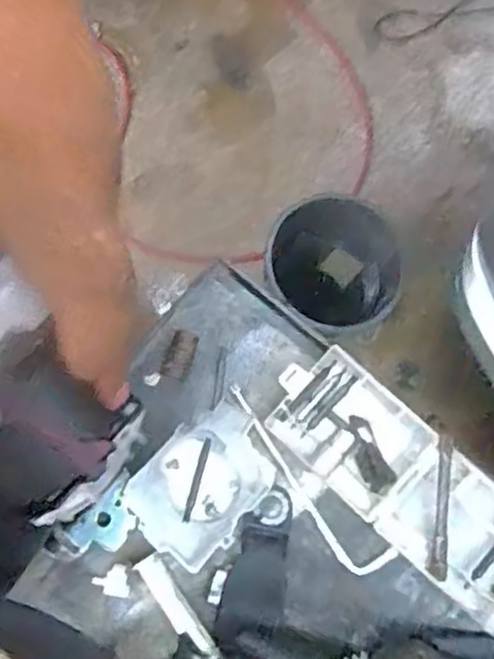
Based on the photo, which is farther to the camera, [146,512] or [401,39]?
[401,39]

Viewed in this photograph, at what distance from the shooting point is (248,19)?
158.2 centimetres

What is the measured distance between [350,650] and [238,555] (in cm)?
10.6

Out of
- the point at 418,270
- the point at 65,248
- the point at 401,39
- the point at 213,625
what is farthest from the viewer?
the point at 401,39

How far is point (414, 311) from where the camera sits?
4.924 feet

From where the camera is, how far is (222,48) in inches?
61.15

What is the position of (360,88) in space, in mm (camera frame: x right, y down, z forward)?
(258, -553, 1583)

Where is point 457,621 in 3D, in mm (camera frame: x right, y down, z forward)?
(156, 217, 550)

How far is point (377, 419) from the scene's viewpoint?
56.8 cm

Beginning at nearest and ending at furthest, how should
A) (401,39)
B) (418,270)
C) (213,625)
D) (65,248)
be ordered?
(65,248), (213,625), (418,270), (401,39)

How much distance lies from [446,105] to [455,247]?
1.182 feet

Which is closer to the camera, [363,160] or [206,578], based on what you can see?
[206,578]

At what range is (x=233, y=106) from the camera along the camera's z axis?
1.531 meters

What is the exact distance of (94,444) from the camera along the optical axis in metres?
0.284

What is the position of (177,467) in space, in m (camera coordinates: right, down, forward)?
(-0.055, 0.106, 0.545)

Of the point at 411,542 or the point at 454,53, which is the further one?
the point at 454,53

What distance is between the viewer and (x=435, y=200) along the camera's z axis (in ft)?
4.893

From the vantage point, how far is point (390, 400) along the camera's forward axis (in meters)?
0.570

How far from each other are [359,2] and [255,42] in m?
0.299

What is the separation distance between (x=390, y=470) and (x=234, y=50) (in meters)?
1.245

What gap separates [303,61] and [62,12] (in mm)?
1402

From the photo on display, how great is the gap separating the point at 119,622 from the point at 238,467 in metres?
0.143

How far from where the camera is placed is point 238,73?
1.543m
